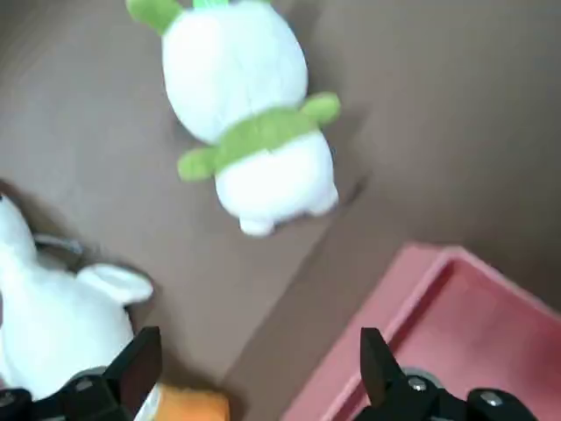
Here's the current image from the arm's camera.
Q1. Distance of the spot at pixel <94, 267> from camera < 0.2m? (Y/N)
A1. N

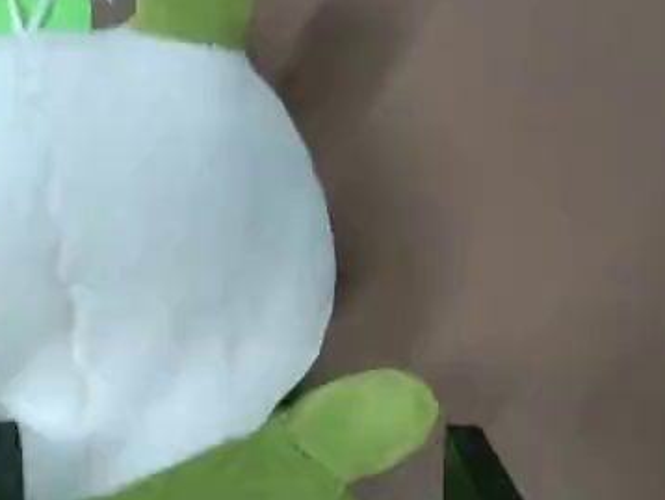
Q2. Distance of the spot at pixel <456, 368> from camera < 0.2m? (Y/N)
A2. N

